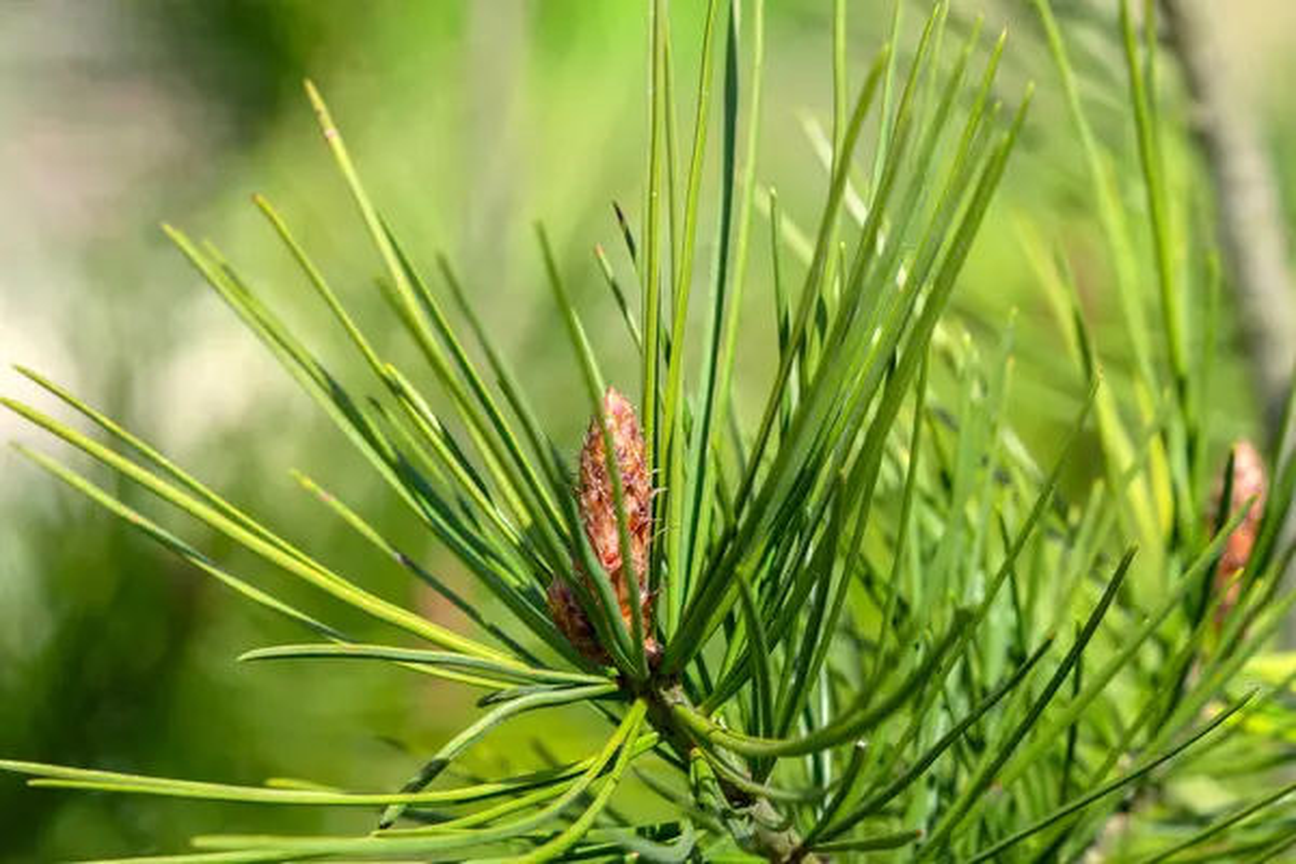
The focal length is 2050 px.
| the immature pine cone at (608, 525)–the spot at pixel (1193, 420) distance (cm) | 10.1 |
| the spot at pixel (657, 657)–the spot at pixel (495, 538) distance (cm) | 2.8 |
| more distant: the spot at pixel (1193, 420) or the immature pine cone at (608, 525) | spot at pixel (1193, 420) |
| the spot at pixel (662, 582) z-depth (cm) | 24.7 |
